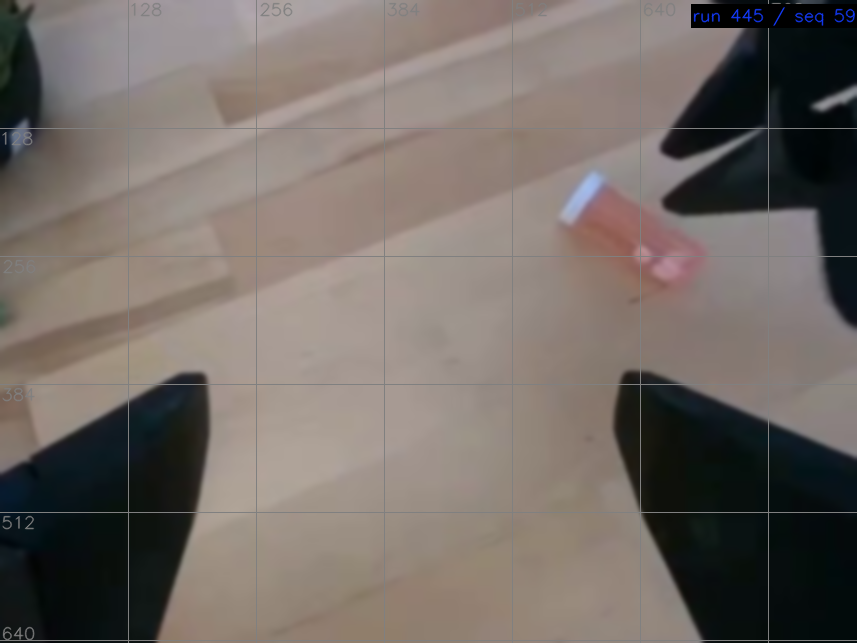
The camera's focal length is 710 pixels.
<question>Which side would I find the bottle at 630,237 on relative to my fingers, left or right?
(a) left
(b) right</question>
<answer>(b)</answer>
